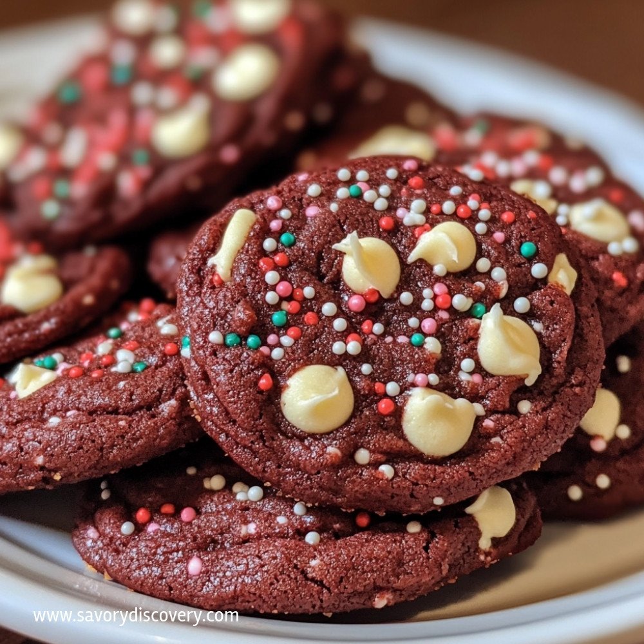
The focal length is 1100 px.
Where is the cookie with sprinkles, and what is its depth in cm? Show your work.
Position in the image: (282, 541)
Edge pixels: (76, 532), (533, 541)
Size in pixels = sqrt((533 - 76)^2 + (541 - 532)^2) = 457 px
Real size: about 7.3 cm
Distance from the camera = focal length * real size / size in pixels = 1100 * 7.3 / 457 = 17.6 cm
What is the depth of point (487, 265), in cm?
18.0
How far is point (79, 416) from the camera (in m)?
0.177
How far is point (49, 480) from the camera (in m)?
0.175
